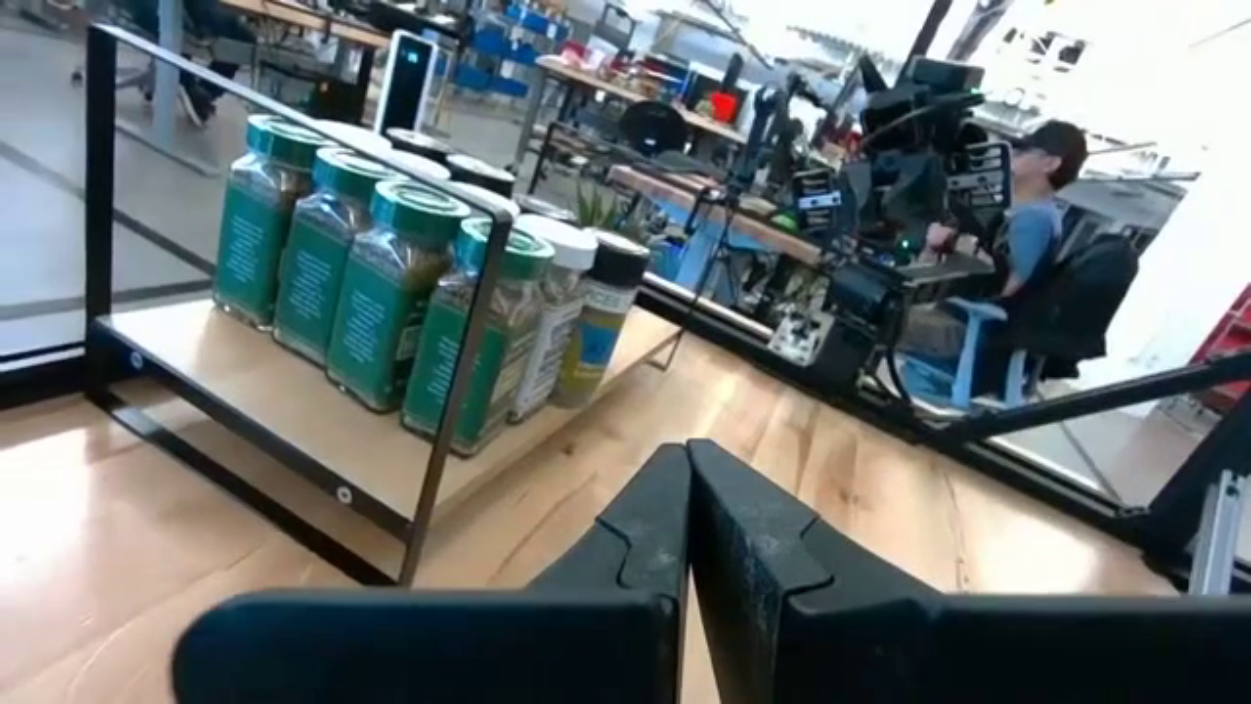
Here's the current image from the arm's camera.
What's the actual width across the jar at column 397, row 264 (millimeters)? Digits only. 43
